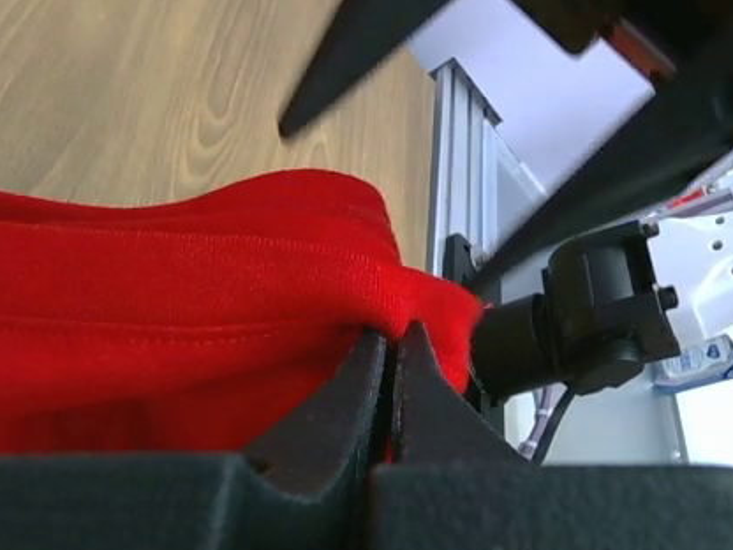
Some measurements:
The spot at pixel (689, 423) lies at roughly 88.3 cm from the camera.
From the lens, the spot at pixel (515, 372) is about 45.2 cm away.
Of the two, the spot at pixel (681, 30) and the spot at pixel (629, 251), the one nearest the camera is the spot at pixel (681, 30).
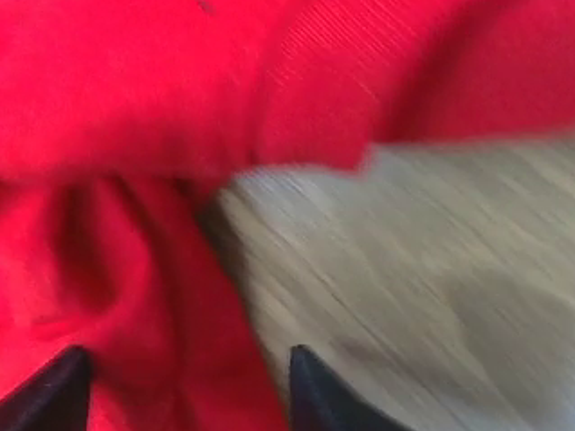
The spot at pixel (500, 163) lies at roughly 12.9 cm from the camera.
From the lens, the spot at pixel (233, 312) is about 15.8 cm away.
Of the two, the spot at pixel (473, 197) and the spot at pixel (292, 285), the one nearest the camera is the spot at pixel (473, 197).
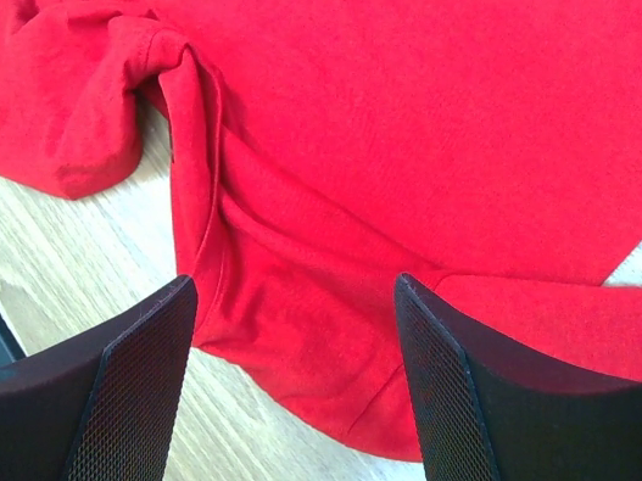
The spot at pixel (218, 150) lies at roughly 26.1 cm from the camera.
From the lens, the spot at pixel (306, 202) is about 26.5 cm away.
Of the two, the spot at pixel (547, 378) and the spot at pixel (262, 335), the one nearest the camera is the spot at pixel (547, 378).
